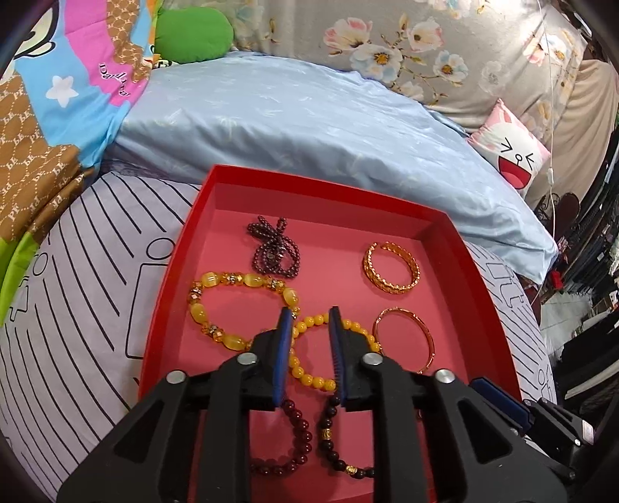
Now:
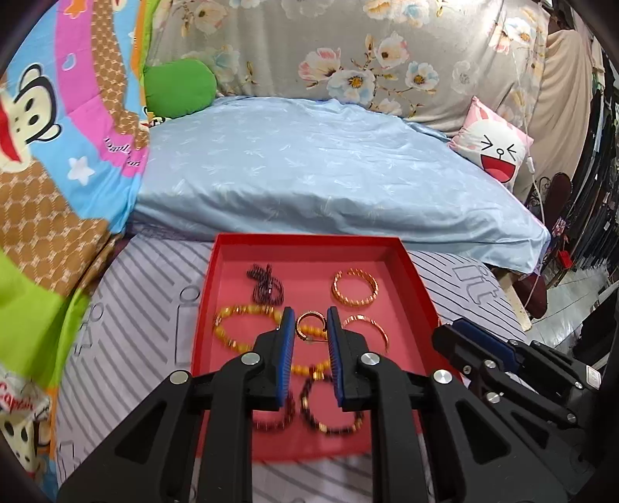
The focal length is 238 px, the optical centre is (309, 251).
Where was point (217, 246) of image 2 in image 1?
[209, 184]
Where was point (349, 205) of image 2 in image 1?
[380, 168]
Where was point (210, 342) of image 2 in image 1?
[181, 325]
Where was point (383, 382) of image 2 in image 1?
on the gripper
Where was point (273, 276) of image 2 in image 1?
[286, 236]
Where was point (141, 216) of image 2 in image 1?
[122, 152]
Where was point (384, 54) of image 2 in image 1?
[416, 37]
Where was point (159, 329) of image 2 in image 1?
[110, 297]
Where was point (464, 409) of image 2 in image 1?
on the gripper
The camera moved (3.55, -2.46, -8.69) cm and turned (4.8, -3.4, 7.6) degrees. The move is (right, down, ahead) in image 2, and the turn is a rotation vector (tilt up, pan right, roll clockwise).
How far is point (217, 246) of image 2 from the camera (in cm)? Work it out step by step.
In image 1: (209, 184)
Lens distortion: too large to triangulate
Depth by eye ~ 26.8 cm
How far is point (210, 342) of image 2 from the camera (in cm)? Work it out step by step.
In image 1: (181, 325)
Lens distortion: too large to triangulate
Depth by eye ~ 21.8 cm
